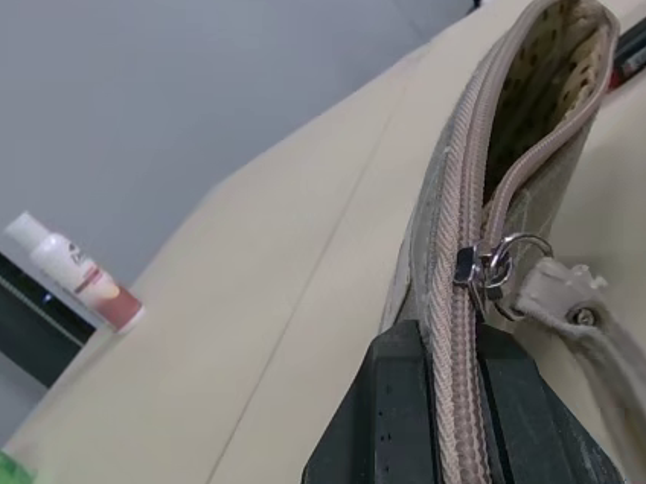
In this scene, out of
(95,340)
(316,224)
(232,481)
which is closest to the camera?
(232,481)

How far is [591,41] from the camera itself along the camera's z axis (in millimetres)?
140

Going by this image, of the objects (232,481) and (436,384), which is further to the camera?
(232,481)

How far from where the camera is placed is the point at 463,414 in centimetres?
6.6

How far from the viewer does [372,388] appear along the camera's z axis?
7.1 cm

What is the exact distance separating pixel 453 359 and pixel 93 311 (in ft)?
1.866

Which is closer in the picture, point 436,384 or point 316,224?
point 436,384

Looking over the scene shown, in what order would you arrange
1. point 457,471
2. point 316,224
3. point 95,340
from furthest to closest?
point 95,340 > point 316,224 > point 457,471

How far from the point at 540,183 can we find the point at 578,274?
24 mm

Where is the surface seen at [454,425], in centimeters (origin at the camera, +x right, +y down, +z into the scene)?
(1.5, 2.1, 6.5)

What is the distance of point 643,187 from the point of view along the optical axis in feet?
0.685

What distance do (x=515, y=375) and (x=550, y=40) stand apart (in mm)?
100

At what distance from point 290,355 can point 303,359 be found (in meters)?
0.016

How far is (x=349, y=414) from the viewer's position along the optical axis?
0.071 m

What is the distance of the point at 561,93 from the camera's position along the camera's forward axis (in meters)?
0.139

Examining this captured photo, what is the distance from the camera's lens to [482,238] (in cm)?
8.9

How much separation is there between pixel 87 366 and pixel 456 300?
1.932 feet

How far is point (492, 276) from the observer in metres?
0.084

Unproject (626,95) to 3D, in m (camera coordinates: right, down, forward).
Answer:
(0.143, -0.070, 0.275)

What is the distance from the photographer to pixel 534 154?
108 mm

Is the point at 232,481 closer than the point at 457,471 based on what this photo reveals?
No

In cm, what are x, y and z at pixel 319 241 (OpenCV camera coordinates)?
(-0.2, 0.0, 41.5)
